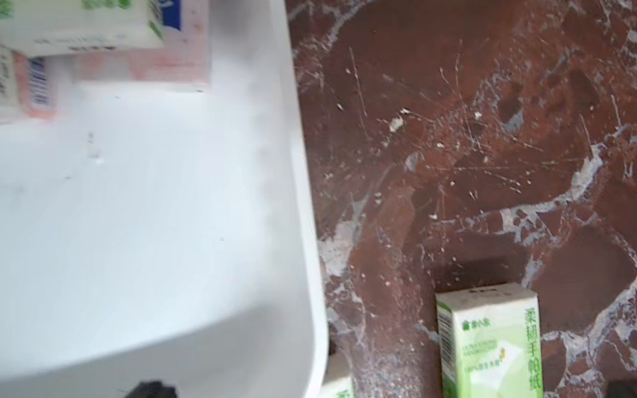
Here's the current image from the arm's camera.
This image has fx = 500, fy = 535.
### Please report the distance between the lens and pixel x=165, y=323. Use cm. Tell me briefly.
Looks like 25.6 centimeters.

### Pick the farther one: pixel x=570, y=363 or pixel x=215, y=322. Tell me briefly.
Pixel x=570, y=363 lies farther out.

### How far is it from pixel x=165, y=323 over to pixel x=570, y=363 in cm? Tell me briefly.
Approximately 23.7 centimeters.

